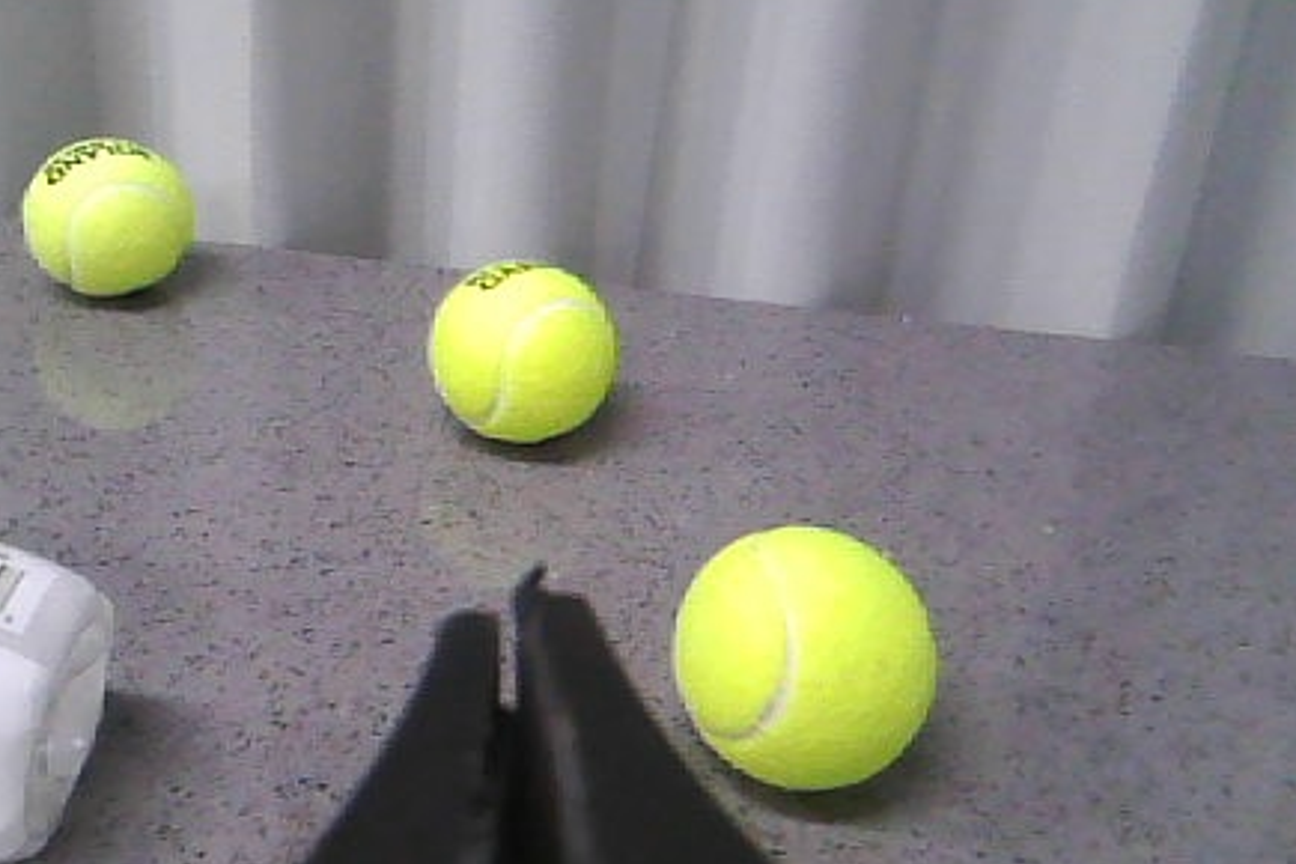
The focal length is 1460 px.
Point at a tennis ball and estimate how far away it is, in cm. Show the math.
Pixel: (802, 630)
Edge pixels: (674, 656), (936, 656)
Apparent span = 936 − 674 = 262 px
True span ≈ 6.5 cm
Depth = focal length × true span ÷ apparent span = 1460 × 6.5 ÷ 262 = 36.2 cm
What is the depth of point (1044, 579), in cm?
47.6
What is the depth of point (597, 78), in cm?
65.5
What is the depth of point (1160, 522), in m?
0.513
